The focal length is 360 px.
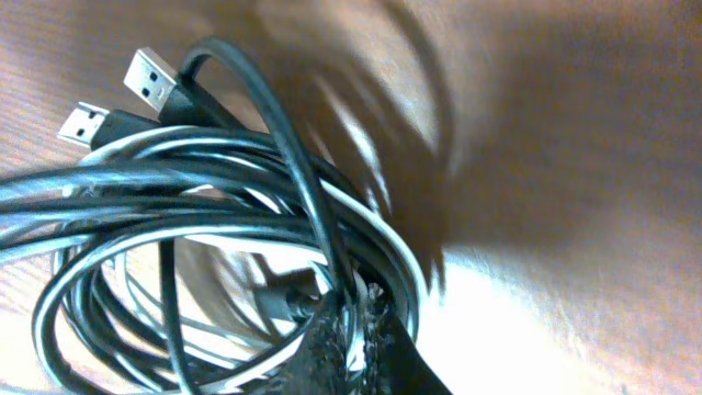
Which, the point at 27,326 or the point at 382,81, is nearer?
the point at 382,81

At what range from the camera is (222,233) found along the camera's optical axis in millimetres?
91

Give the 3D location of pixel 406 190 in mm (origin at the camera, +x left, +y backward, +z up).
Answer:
(-17, -103, 2)

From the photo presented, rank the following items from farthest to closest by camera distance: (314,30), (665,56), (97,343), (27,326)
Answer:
(27,326) > (97,343) > (314,30) > (665,56)

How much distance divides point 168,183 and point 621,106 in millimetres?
111

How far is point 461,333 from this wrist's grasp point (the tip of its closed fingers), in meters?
0.038

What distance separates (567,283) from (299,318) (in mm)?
81

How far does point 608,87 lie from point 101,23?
0.157 metres

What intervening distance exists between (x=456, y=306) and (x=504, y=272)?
0.018 meters

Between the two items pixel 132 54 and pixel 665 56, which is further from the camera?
pixel 132 54

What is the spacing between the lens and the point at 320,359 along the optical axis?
0.062 m

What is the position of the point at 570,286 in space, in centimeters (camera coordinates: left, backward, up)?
(-6.0, -9.5, -2.4)

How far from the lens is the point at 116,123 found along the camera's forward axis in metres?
0.107

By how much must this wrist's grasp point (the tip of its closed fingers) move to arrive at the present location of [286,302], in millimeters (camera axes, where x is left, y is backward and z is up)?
(20, -26, -1)

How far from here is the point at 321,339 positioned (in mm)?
68

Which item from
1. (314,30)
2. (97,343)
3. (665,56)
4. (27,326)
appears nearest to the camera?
(665,56)

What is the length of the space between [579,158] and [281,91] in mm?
83

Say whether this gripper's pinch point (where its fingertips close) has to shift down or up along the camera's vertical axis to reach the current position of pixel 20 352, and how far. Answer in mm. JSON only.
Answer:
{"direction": "down", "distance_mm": 55}

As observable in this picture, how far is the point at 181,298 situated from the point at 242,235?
7.4 cm

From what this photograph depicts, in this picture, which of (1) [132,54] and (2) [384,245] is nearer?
(2) [384,245]

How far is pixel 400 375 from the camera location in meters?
0.059

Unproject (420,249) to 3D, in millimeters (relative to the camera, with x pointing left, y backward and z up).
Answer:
(-22, -106, -16)

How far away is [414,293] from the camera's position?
103mm

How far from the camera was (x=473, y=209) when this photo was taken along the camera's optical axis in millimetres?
98

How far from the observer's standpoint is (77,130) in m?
0.113

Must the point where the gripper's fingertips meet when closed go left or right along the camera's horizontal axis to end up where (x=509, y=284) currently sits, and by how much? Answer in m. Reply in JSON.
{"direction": "right", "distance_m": 0.046}

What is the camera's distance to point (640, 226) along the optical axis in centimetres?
8.6
